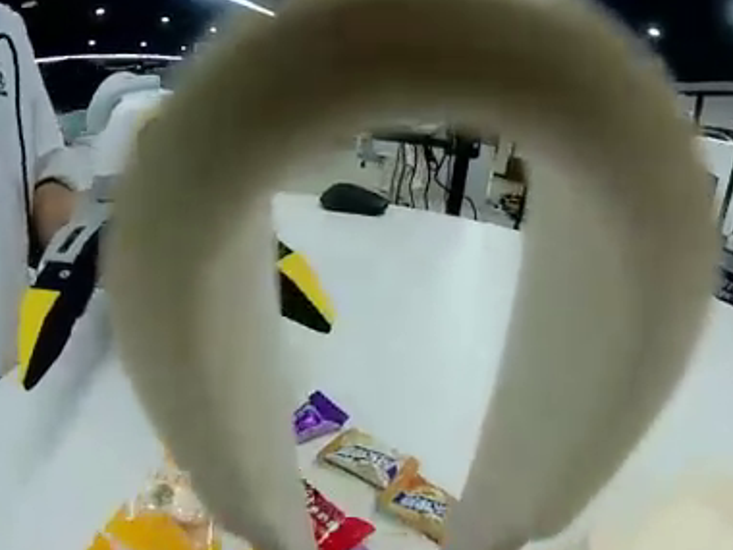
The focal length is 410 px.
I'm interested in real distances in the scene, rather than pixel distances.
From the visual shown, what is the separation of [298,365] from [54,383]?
0.522 feet

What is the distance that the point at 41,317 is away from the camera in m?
0.176

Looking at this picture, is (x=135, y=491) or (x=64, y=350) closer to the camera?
(x=135, y=491)

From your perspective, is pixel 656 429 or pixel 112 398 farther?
pixel 656 429

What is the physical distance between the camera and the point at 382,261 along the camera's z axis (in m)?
0.410

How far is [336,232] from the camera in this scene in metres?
0.481

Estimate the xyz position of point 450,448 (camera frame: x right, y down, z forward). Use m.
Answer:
(0.043, 0.086, 0.187)

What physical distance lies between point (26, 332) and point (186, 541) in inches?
6.10

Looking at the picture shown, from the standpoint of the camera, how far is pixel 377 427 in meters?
0.195

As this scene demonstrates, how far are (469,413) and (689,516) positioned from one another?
146 millimetres

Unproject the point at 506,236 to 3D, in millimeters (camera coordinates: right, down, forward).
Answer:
(204, -63, 576)

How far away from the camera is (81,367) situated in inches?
8.23

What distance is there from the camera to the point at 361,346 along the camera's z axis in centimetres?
26.3

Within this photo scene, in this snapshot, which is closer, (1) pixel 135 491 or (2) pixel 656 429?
(1) pixel 135 491

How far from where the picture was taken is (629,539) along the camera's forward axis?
0.133 m

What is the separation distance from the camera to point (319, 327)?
246 millimetres

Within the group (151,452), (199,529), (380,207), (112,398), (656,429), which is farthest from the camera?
(380,207)

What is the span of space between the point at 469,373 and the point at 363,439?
10.0 centimetres

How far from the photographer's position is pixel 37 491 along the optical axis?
0.402 ft

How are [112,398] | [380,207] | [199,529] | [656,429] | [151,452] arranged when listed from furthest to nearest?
[380,207]
[656,429]
[112,398]
[151,452]
[199,529]

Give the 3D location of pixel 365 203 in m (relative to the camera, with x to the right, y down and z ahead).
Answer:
(-0.001, -0.101, 0.569)

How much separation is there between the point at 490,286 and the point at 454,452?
23.1 centimetres

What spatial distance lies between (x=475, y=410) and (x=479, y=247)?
313mm
